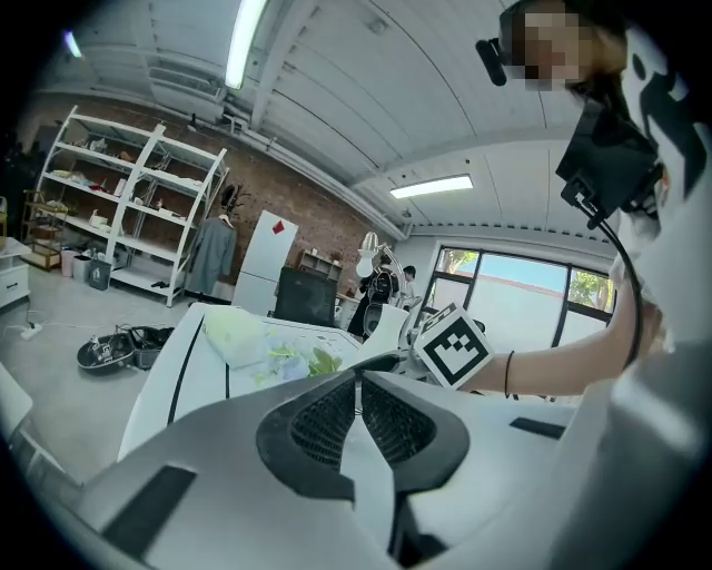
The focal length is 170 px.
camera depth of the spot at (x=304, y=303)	4 feet
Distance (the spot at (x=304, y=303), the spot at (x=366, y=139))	7 feet
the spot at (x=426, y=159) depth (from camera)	5 feet
